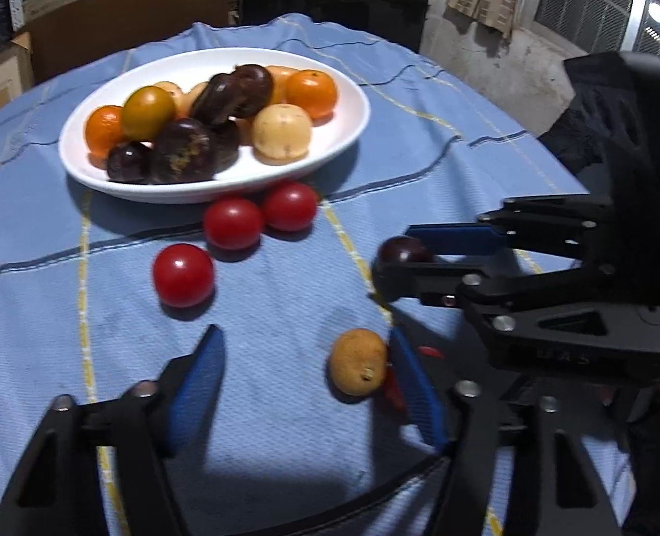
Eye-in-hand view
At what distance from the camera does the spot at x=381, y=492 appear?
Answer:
Close to 0.103 metres.
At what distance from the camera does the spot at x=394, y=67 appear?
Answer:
Close to 0.362 metres.
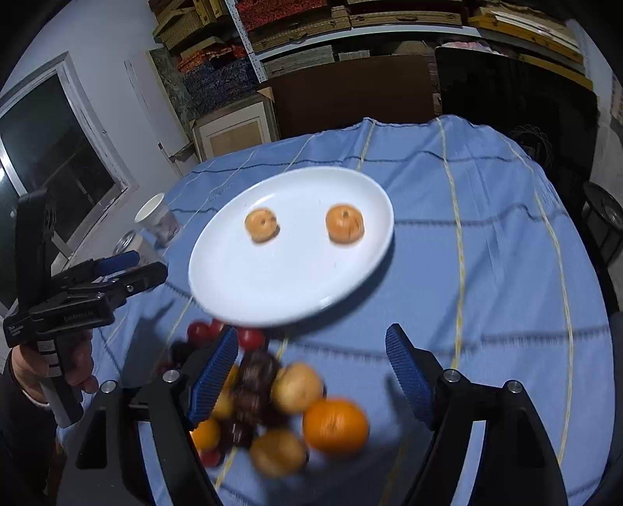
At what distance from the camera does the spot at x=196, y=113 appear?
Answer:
Close to 1.322 metres.
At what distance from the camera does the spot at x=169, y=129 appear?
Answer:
Close to 1.184 metres.
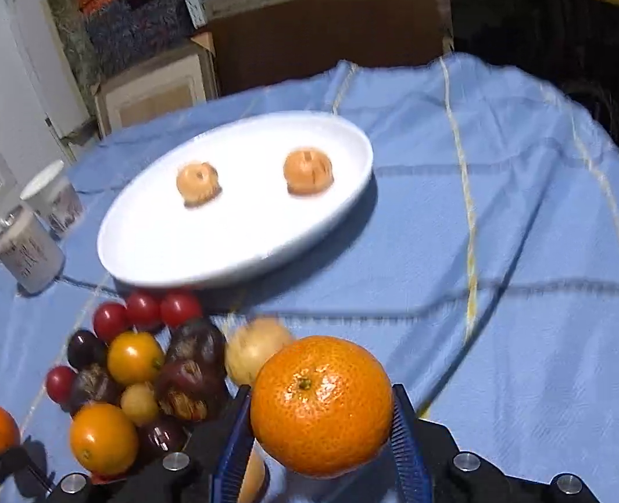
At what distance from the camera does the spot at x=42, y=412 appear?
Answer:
Close to 0.203 metres.
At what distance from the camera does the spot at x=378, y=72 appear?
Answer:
Close to 0.536 metres.
